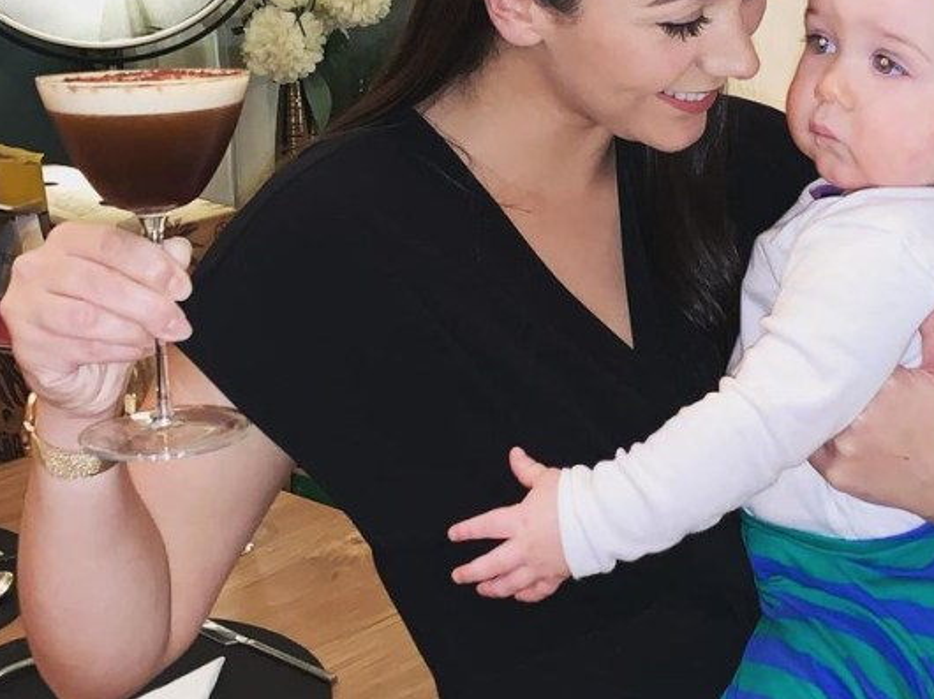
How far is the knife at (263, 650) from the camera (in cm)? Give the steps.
Opposite edges: (202, 627), (334, 676)
Actual size parallel to the image plane ≈ 12.8 cm
Size in the image = √((334 − 202)² + (676 − 627)²) = 141 px
Focal length ≈ 1580 px
Depth = focal length × actual size / size in the image = 1580 × 12.8 / 141 = 143.4 cm
